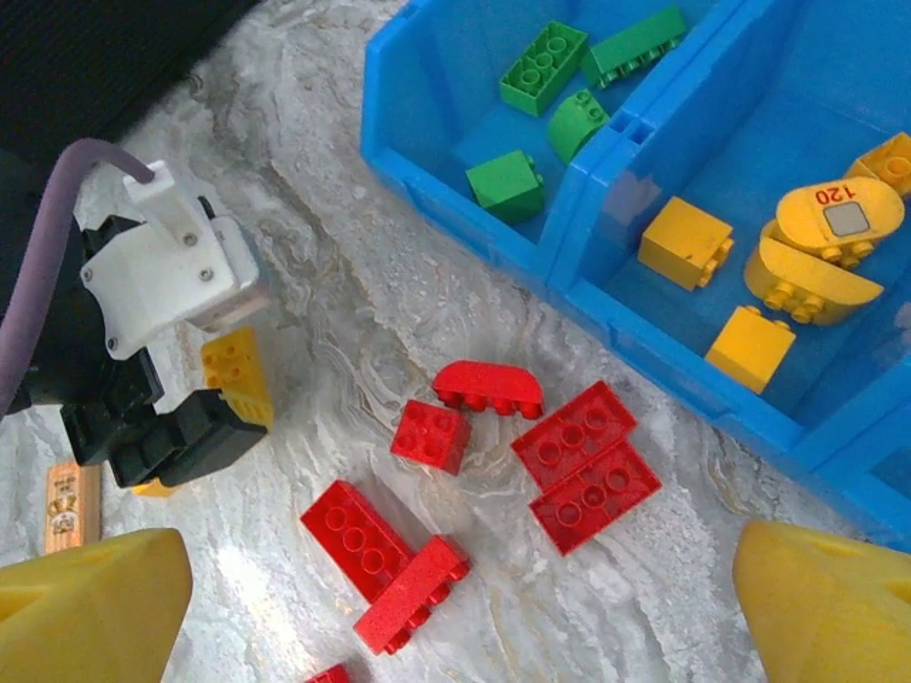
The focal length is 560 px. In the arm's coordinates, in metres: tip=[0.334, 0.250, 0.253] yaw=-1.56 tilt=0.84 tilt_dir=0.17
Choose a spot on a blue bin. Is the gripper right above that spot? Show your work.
Blue bin: pixel (776, 91)
Going straight down, the gripper lands at: (538, 561)
Gap right in the picture ≈ 0.177 m
Gap up in the picture ≈ 0.281 m
Picture right, in the arm's axes = (cos(yaw), sin(yaw)) = (cos(-1.56), sin(-1.56)) = (0.011, -1.000)
Picture up, in the arm's axes = (-sin(yaw), cos(yaw)) = (1.000, 0.011)
Move = gap right × picture right + gap up × picture up = 0.177 × (0.011, -1.000) + 0.281 × (1.000, 0.011) = (0.283, -0.174) m
Goal = tip + move = (0.334, 0.250) + (0.283, -0.174) = (0.617, 0.076) m
Length of the move = √(0.283² + (-0.174)²) = 0.332 m
Lined up (within 0.02 m)? 0.332 ≥ 0.02, so no
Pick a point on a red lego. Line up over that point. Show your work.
Red lego: pixel (478, 384)
Going straight down, the gripper lands at: (538, 561)
Gap right in the picture ≈ -0.024 m
Gap up in the picture ≈ 0.093 m
Picture right, in the arm's axes = (cos(yaw), sin(yaw)) = (cos(-1.56), sin(-1.56)) = (0.011, -1.000)
Picture up, in the arm's axes = (-sin(yaw), cos(yaw)) = (1.000, 0.011)
Move = gap right × picture right + gap up × picture up = -0.024 × (0.011, -1.000) + 0.093 × (1.000, 0.011) = (0.093, 0.025) m
Goal = tip + move = (0.334, 0.250) + (0.093, 0.025) = (0.427, 0.275) m
Length of the move = √(0.093² + 0.025²) = 0.096 m
Lined up to begin with (within 0.02 m)? 0.096 ≥ 0.02, so no
